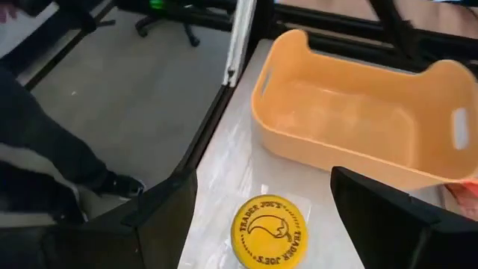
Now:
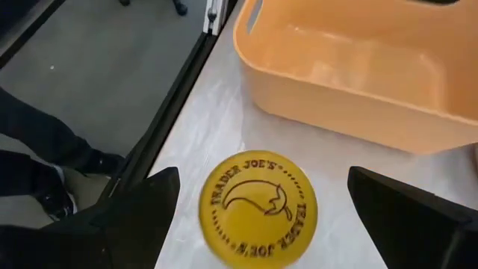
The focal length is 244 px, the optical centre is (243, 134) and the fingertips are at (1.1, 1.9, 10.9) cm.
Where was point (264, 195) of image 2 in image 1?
[274, 225]
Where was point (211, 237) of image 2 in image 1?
[240, 251]
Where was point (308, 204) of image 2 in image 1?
[302, 231]
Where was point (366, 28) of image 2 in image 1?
[355, 86]
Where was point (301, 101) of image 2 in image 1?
[301, 150]
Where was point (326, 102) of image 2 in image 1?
[320, 153]
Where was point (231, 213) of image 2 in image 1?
[252, 236]
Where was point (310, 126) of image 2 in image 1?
[309, 166]
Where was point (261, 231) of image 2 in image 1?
[272, 248]
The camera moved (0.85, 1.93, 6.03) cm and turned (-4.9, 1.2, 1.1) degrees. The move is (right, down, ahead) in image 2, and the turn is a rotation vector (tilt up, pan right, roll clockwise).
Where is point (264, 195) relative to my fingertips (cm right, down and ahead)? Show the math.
Match in image 1: (274, 225)
Lens distortion: small
With the camera's turn undone = (274, 225) rotated by (4.9, -1.2, -1.1) degrees = (270, 201)
Disparity in x = 270 - 264 = 6 px, too small to triangulate
Depth ~ 9.9 cm
Right of the camera = (x - centre x) * depth / focal length = (264 - 243) * 9.9 / 244 = 0.9 cm
Down from the camera = (y - centre y) * depth / focal length = (195 - 134) * 9.9 / 244 = 2.5 cm
From the fingertips = (right, down, depth) - fingertips = (0.9, 2.5, 9.9) - (1.1, 1.9, 10.9) = (-0.2, 0.6, -1.0) cm
Would the fingertips close on that exact spot? yes
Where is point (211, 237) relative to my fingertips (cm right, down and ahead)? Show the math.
Match in image 1: (240, 251)
Lens distortion: small
With the camera's turn undone = (240, 251) rotated by (4.9, -1.2, -1.1) degrees = (237, 226)
Disparity in x = 237 - 211 = 26 px
Pixels from centre = 237 - 243 = -6 px
Depth = (focal length * move right - pixels from centre * move ahead) / disparity = (244 * 0.85 - (-6) * 6.03) / 26 = (207.4 - (-36.18)) / 26 = 243.58 / 26 = 9.4 cm
Right of the camera = (x - centre x) * depth / focal length = (211 - 243) * 9.4 / 244 = -1.2 cm
Down from the camera = (y - centre y) * depth / focal length = (237 - 134) * 9.4 / 244 = 4.0 cm
From the fingertips = (right, down, depth) - fingertips = (-1.2, 4.0, 9.4) - (1.1, 1.9, 10.9) = (-2.3, 2.1, -1.5) cm
Would the fingertips close on that exact spot? maybe
